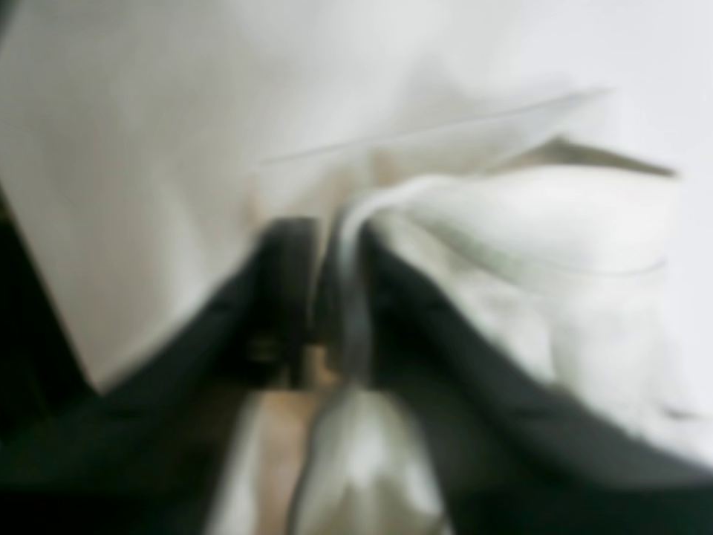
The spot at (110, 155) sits 24.5cm from the camera.
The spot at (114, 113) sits 24.8cm from the camera.
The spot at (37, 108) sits 25.2cm from the camera.
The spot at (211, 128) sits 24.1cm from the camera.
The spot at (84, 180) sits 24.4cm from the camera.
